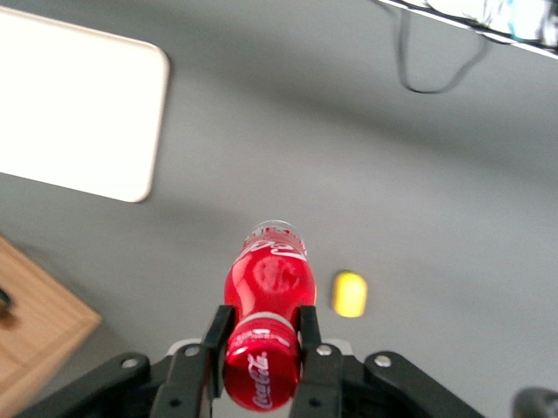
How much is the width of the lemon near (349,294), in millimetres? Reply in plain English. Measured across, the lemon near (349,294) comes to 61 mm.
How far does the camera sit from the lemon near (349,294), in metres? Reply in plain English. Seen from the camera, the lemon near (349,294) lies at a depth of 0.576 m.
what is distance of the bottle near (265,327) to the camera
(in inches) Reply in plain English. The depth of the bottle near (265,327) is 4.6 in.
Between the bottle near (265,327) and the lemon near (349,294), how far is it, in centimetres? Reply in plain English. In the real scene, the lemon near (349,294) and the bottle near (265,327) are separated by 48.6 cm, point to point.
